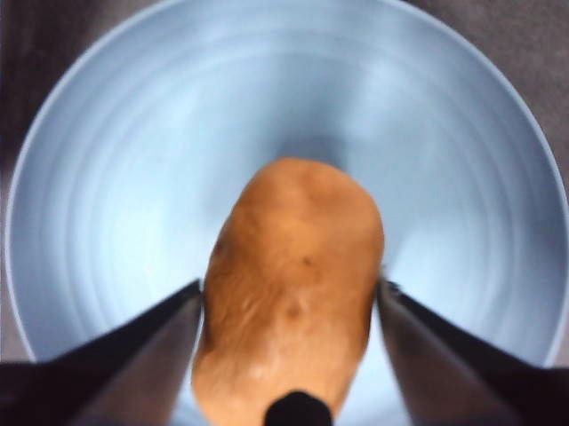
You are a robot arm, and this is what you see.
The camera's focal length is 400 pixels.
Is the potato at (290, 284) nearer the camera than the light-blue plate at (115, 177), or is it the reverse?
the potato

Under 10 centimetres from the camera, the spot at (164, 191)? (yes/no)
no

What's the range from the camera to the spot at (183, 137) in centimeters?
15.2 centimetres

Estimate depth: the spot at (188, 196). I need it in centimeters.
15.9 centimetres

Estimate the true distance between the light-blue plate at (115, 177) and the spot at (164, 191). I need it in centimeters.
1.9 centimetres

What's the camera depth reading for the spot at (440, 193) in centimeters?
15.8 centimetres

